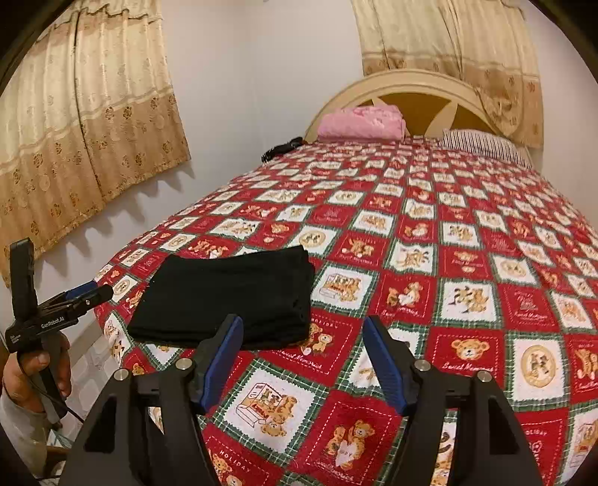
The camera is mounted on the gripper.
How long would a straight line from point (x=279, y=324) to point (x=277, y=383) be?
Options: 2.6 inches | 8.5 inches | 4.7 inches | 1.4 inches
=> 2.6 inches
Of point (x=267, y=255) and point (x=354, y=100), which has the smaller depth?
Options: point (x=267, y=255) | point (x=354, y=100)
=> point (x=267, y=255)
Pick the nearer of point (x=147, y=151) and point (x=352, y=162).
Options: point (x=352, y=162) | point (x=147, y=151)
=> point (x=352, y=162)
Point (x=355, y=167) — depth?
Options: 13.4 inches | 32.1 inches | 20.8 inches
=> 32.1 inches
